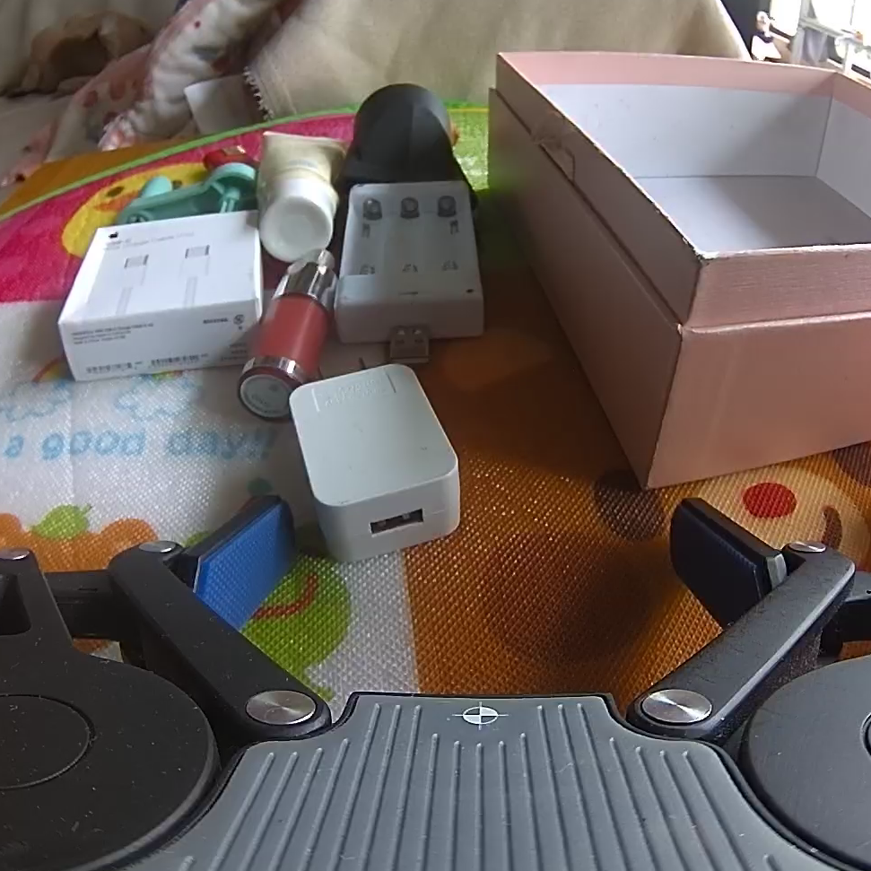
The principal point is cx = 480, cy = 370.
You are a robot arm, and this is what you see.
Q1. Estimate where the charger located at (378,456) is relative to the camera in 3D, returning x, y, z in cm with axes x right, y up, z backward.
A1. (-2.2, -2.4, -15.0)

